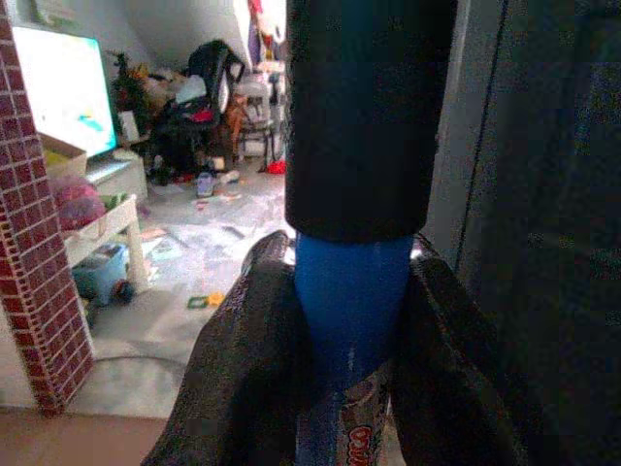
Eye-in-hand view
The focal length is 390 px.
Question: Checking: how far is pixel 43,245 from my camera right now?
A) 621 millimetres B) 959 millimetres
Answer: B

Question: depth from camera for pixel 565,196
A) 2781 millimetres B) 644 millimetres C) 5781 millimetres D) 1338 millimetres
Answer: B

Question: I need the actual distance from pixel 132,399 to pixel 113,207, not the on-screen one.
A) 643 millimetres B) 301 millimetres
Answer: A

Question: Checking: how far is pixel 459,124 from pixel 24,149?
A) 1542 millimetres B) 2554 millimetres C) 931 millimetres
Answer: C

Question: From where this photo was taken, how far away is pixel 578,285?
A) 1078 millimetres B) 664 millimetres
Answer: B

